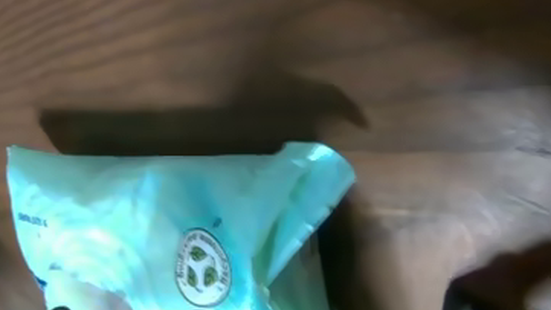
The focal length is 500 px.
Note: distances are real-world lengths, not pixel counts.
The vector from the point at x=217, y=19 to the point at x=191, y=261 has a length of five centimetres.
The camera sees the pack at x=180, y=269 at a depth of ten centimetres.
The camera's distance to the point at x=217, y=19 comes out to ten centimetres.
The distance between the lens and the point at x=360, y=77 is eight centimetres.
The z-distance from the camera to the point at x=530, y=251 is eight centimetres.
The camera is separated from the point at x=191, y=261 by ten centimetres.
Between the point at x=249, y=43 and the point at x=502, y=41, the one that lies farther from the camera is the point at x=249, y=43.
The camera is separated from the point at x=402, y=179 by nine centimetres.
